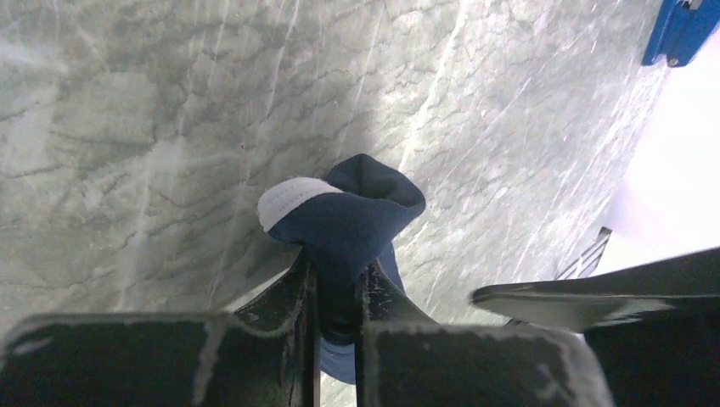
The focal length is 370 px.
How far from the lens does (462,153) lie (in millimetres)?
200

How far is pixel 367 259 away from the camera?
112 millimetres

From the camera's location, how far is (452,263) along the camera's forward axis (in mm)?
247

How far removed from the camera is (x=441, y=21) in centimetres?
14.9

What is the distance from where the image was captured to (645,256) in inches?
21.81

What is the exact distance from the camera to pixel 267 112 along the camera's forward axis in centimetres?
11.5

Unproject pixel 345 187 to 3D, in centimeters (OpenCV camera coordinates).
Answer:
(-0.5, -0.6, 13.2)

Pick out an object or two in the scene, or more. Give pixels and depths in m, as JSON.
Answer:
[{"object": "navy underwear", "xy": [352, 216], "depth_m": 0.111}]

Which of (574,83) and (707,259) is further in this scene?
(574,83)

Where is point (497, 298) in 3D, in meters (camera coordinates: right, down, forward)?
(0.054, 0.036, 0.141)

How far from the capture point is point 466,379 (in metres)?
0.03

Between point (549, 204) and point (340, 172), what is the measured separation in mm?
265

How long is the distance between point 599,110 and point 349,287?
323 mm

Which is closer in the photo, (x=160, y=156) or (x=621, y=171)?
(x=160, y=156)

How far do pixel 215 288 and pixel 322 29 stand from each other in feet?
0.31

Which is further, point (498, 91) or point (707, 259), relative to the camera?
point (498, 91)

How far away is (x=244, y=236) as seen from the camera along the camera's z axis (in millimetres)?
129

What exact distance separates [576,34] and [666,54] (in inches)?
6.81
